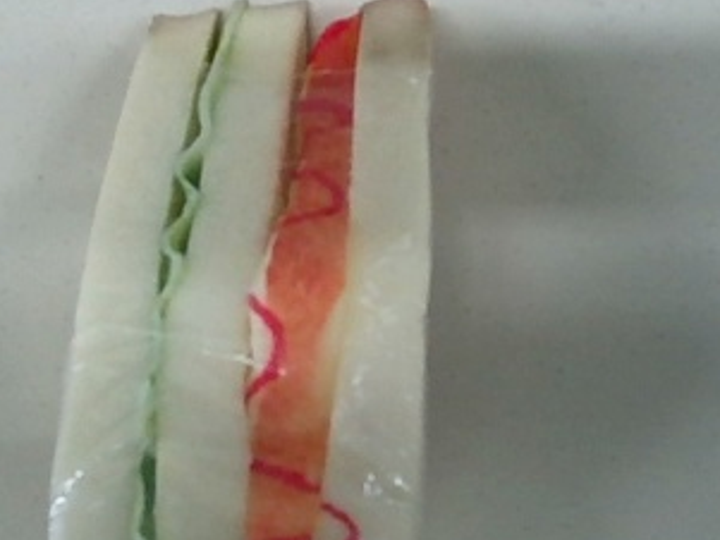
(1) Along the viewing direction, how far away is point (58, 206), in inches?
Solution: 7.0 inches.
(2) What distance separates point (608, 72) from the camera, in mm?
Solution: 170 millimeters.
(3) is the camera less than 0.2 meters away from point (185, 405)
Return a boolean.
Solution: True
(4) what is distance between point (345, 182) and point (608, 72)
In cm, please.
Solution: 6.6 centimeters.
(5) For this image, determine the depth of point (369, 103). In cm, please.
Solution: 13.8 centimeters.
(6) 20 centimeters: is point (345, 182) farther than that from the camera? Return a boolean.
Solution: False
